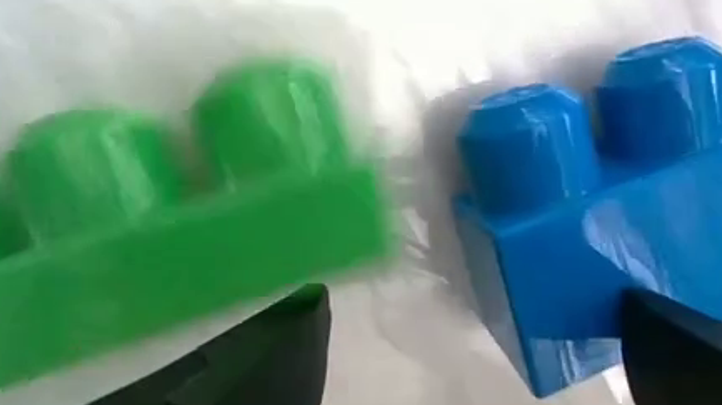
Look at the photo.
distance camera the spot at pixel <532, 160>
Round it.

roughly 10 centimetres

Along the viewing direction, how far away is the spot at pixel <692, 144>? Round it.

roughly 10 centimetres

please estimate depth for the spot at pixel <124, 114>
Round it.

roughly 11 centimetres

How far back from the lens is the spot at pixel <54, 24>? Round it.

roughly 11 centimetres

